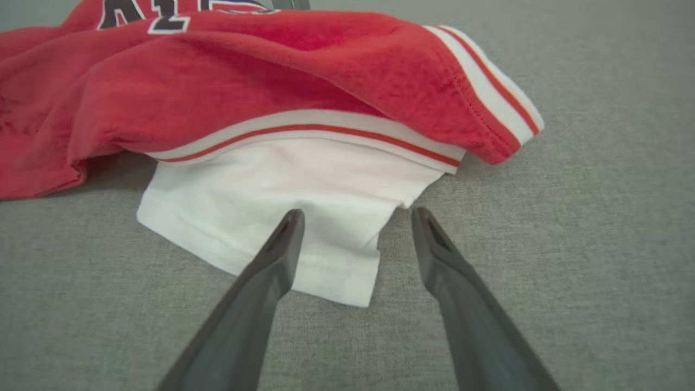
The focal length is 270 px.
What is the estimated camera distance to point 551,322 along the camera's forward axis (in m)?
0.108

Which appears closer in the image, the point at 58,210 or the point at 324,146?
the point at 324,146

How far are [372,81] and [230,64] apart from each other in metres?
0.063

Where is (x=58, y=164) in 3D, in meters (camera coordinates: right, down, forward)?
(-0.172, -0.018, 0.152)

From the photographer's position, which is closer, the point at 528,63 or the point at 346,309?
the point at 346,309

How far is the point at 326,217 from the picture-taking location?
11.6cm

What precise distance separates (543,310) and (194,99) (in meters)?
0.178

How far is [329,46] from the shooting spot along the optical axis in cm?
12.4

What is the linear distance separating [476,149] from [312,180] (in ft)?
0.249

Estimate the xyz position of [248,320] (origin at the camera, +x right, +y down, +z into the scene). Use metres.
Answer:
(-0.024, 0.031, 0.065)

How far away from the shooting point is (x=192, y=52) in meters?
0.112

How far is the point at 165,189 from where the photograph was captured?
144mm

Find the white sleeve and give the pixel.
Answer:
[282,201]

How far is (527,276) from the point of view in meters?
0.117

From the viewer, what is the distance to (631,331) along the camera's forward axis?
0.339 feet

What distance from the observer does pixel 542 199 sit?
0.442 feet

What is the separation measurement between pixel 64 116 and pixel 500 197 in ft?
0.779

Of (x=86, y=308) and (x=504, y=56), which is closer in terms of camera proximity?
(x=86, y=308)
